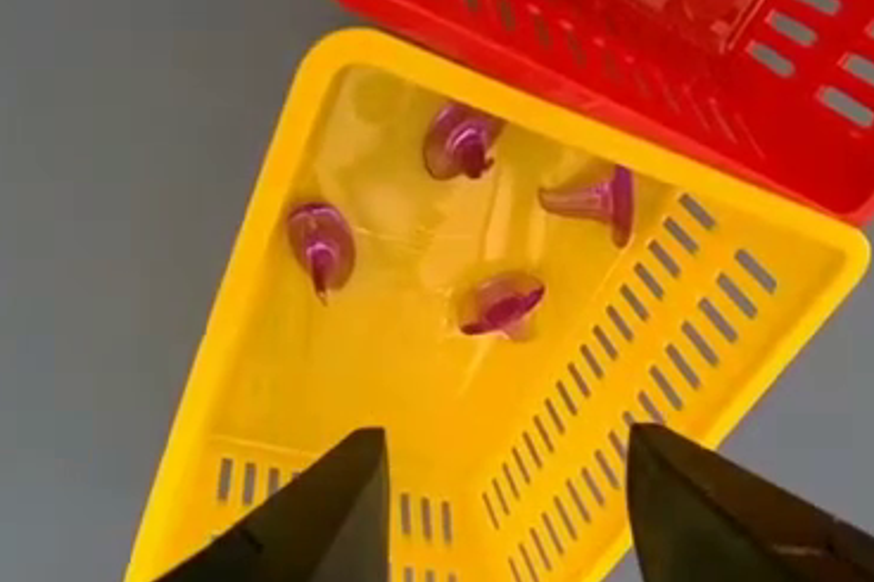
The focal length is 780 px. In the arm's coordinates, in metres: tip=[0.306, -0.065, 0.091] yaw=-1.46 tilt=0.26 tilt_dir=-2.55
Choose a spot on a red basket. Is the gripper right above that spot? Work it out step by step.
Red basket: at (784, 43)
Where the gripper would land: (429, 199)
Error right in the image ≈ 0.076 m
Error up in the image ≈ 0.038 m
Image right, in the arm's axes = (cos(yaw), sin(yaw)) = (cos(-1.46), sin(-1.46)) = (0.111, -0.994)
Image up, in the arm's axes = (-sin(yaw), cos(yaw)) = (0.994, 0.111)
Move = error right × image right + error up × image up = 0.076 × (0.111, -0.994) + 0.038 × (0.994, 0.111) = (0.046, -0.071) m
Target = tip + move = (0.306, -0.065) + (0.046, -0.071) = (0.352, -0.136) m
Length of the move = √(0.046² + (-0.071)²) = 0.085 m
Lined up (within 0.02 m)? 0.085 ≥ 0.02, so no
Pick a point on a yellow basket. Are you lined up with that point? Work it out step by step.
Yellow basket: at (680, 317)
Where the gripper would land: (429, 199)
Error right in the image ≈ 0.058 m
Error up in the image ≈ -0.022 m
Image right, in the arm's axes = (cos(yaw), sin(yaw)) = (cos(-1.46), sin(-1.46)) = (0.111, -0.994)
Image up, in the arm's axes = (-sin(yaw), cos(yaw)) = (0.994, 0.111)
Move = error right × image right + error up × image up = 0.058 × (0.111, -0.994) + (-0.022) × (0.994, 0.111) = (-0.015, -0.060) m
Target = tip + move = (0.306, -0.065) + (-0.015, -0.060) = (0.291, -0.125) m
Length of the move = √((-0.015)² + (-0.060)²) = 0.062 m
Lined up (within 0.02 m)? 0.062 ≥ 0.02, so no
